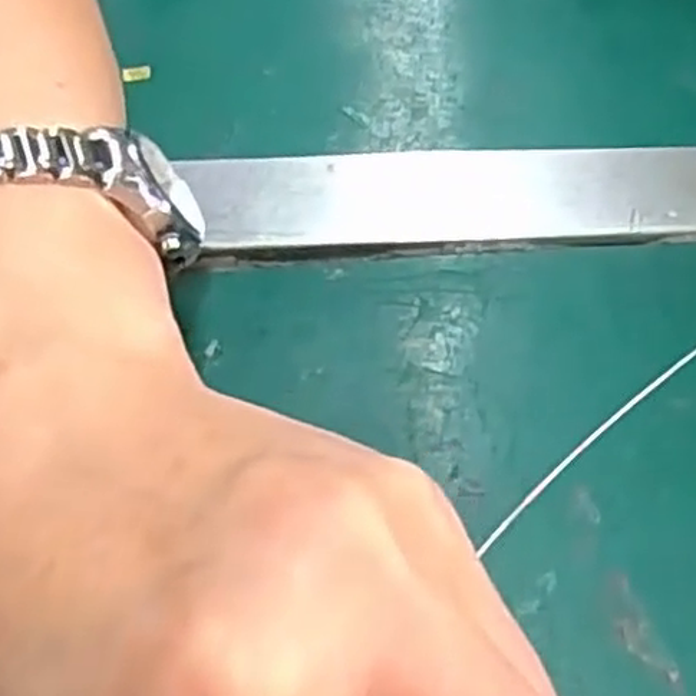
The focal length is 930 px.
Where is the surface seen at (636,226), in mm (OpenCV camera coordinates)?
(81, -34, 251)

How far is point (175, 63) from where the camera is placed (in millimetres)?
292

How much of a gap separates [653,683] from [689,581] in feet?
0.08

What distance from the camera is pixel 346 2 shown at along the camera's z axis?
0.999 feet

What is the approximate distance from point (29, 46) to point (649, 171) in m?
0.18

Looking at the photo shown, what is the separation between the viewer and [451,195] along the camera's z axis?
25.7 cm

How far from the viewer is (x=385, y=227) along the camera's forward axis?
256mm

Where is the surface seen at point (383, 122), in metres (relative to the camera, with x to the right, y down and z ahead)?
(0.011, -0.069, 0.278)

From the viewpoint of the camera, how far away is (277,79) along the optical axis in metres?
0.29

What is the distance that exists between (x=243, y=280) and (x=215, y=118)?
61 millimetres

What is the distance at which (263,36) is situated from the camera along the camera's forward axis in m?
0.29

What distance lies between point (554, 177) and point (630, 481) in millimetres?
89

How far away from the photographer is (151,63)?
0.29 m

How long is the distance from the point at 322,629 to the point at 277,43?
21.8 centimetres

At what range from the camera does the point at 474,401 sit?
0.24 m

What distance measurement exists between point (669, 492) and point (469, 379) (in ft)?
0.18

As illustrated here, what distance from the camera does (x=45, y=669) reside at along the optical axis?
0.13 metres

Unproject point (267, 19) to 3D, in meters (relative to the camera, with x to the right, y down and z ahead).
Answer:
(-0.026, -0.107, 0.297)
